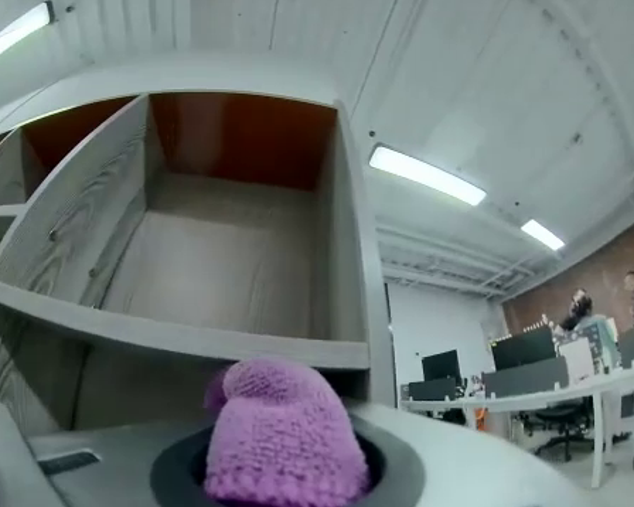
Depth-wise, how much farther is the spot at (404, 149) than the spot at (304, 109)?
Options: 619.3 centimetres | 1180.6 centimetres | 324.9 centimetres | 170.4 centimetres
170.4 centimetres
Depth-wise, how much farther is the spot at (418, 234) than the spot at (436, 140)?
Options: 167.4 centimetres | 98.0 centimetres
98.0 centimetres
Depth-wise, how much farther is the spot at (164, 183) than the spot at (133, 258)?
Options: 14.0 centimetres | 7.5 centimetres
7.5 centimetres
The spot at (404, 149) and the spot at (214, 237): distance?
Options: 220.3 centimetres | 404.2 centimetres
220.3 centimetres
distance camera the spot at (214, 237)
Options: 17.7 centimetres | 25.9 centimetres
25.9 centimetres
How far apart, point to point, are the spot at (418, 234) and the spot at (436, 140)?
Options: 130.8 centimetres | 239.6 centimetres
130.8 centimetres
